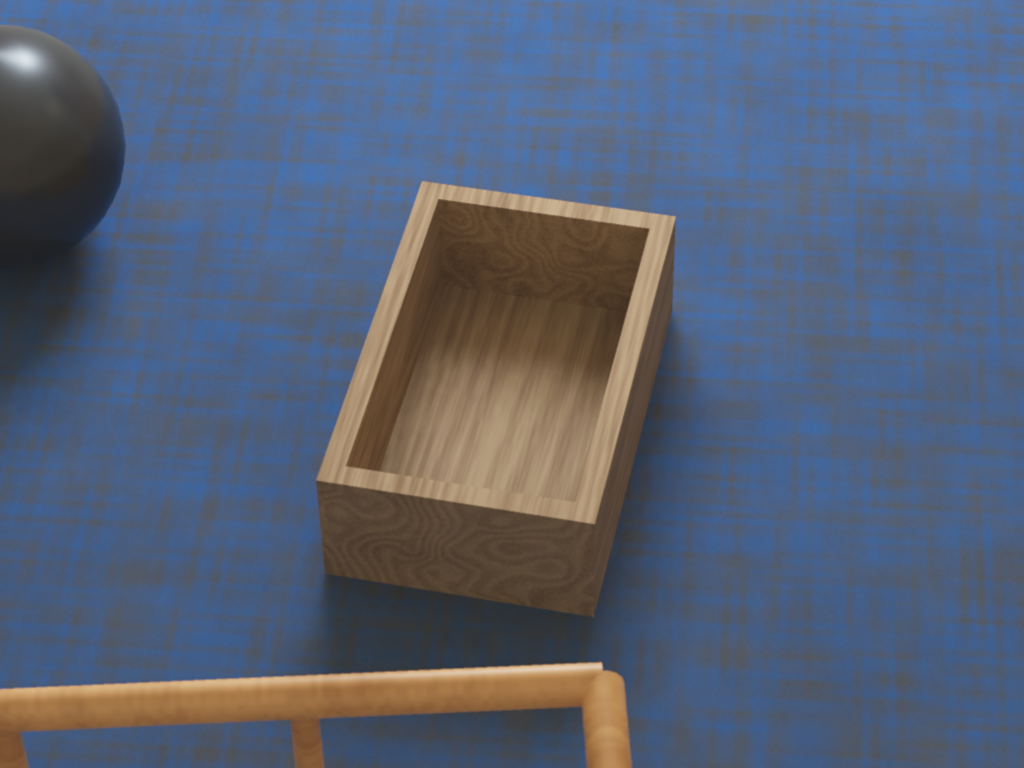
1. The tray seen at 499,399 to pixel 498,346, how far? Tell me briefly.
Just about 2.0 centimeters.
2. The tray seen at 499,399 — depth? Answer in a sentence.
The depth is 77.3 centimeters.
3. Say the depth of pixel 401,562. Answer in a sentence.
It's about 72.7 centimeters away.
